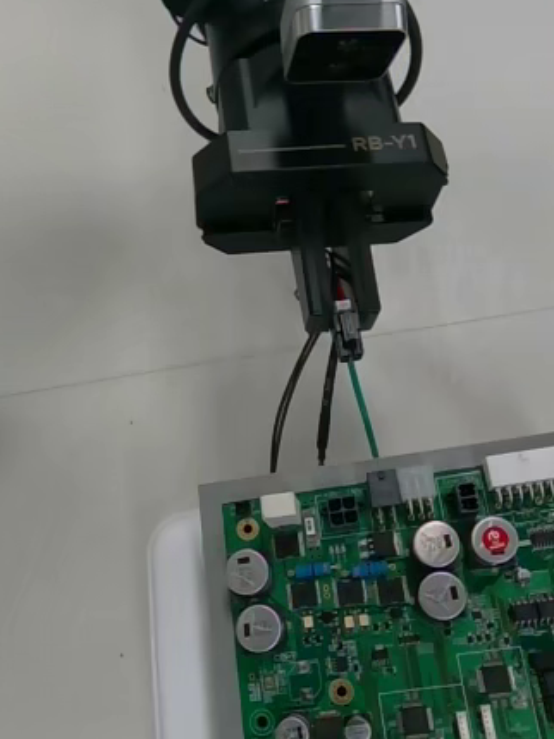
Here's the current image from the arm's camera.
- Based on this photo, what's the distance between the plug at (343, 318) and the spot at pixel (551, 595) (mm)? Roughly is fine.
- 142 millimetres.
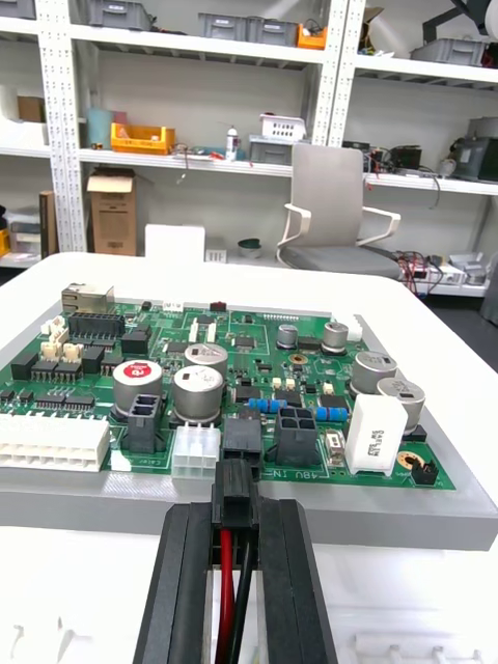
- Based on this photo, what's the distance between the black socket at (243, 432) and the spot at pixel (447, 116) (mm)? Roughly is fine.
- 3249 millimetres.
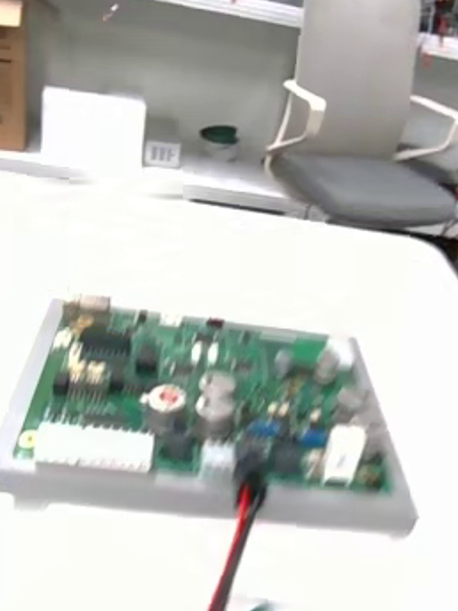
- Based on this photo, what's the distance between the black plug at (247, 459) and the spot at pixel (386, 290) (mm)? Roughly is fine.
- 623 millimetres.
